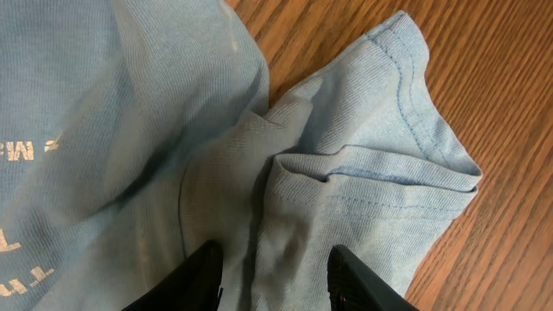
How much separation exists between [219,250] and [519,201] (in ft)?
0.47

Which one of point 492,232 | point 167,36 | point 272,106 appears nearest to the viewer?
point 167,36

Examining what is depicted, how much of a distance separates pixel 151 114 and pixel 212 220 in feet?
0.13

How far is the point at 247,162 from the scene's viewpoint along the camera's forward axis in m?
0.09

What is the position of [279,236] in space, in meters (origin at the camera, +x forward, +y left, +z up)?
(0.101, -0.001, -0.029)

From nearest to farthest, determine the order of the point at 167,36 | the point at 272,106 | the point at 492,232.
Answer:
the point at 167,36, the point at 272,106, the point at 492,232

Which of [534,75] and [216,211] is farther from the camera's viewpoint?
[534,75]

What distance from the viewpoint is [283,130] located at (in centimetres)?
9.5

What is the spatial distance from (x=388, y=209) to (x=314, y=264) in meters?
0.04

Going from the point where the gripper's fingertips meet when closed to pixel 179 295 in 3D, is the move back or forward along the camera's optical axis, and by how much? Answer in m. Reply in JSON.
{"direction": "back", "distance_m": 0.036}

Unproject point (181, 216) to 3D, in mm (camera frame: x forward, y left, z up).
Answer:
(97, 33, -21)

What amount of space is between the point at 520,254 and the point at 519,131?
6.4 centimetres

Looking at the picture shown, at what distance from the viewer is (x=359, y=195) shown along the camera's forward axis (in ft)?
0.37

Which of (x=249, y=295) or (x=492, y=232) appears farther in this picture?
(x=492, y=232)

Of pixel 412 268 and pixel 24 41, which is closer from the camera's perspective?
pixel 24 41

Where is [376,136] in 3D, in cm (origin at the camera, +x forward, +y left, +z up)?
(11.4, -4.0, 0.8)

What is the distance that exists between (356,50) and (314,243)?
2.88 inches

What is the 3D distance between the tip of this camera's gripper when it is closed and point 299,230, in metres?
0.01

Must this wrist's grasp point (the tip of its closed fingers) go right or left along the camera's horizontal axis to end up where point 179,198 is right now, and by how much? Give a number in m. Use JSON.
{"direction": "left", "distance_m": 0.033}

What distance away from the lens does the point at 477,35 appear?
0.383ft

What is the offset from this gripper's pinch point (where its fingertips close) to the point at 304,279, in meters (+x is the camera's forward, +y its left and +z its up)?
(0.014, -0.011, -0.014)

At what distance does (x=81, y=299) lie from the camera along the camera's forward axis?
99 mm

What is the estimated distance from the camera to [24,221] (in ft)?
0.29

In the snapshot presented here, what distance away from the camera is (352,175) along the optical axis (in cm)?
11.1

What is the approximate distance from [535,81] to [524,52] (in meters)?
0.01

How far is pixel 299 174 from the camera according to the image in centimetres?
9.5

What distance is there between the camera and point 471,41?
0.12 meters
